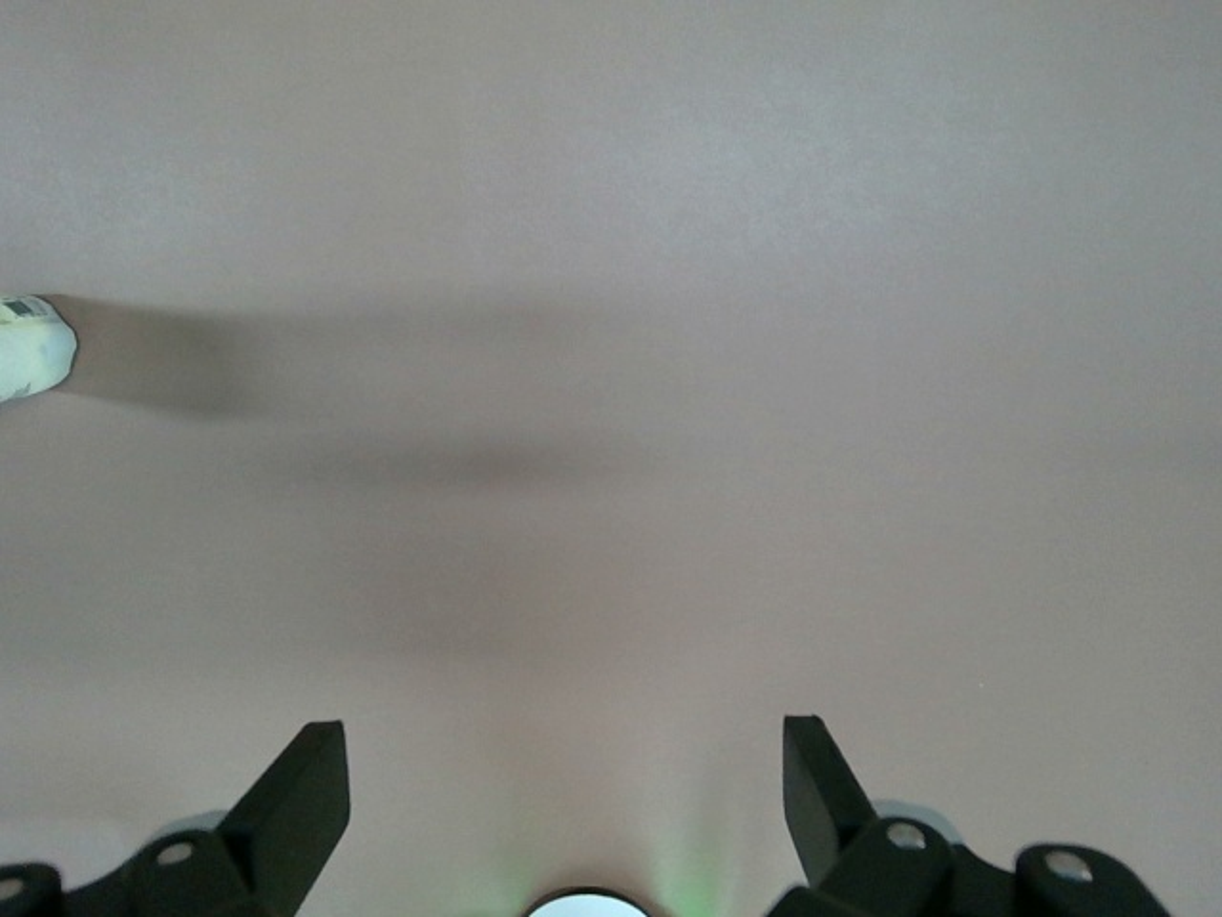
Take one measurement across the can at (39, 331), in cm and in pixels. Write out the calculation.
Actual span ≈ 7.0 cm
Edges: (39, 297), (39, 392)
Apparent span = 392 - 297 = 95 px
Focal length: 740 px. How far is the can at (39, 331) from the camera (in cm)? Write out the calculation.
Depth = focal length · actual span / apparent span = 740 · 7.0 / 95 = 54.5 cm
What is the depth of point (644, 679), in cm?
64.5
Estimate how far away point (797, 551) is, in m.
0.61
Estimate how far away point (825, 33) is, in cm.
49.2
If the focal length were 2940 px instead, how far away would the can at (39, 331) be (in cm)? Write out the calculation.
Depth = focal length · actual span / apparent span = 2940 · 7.0 / 95 = 216.6 cm
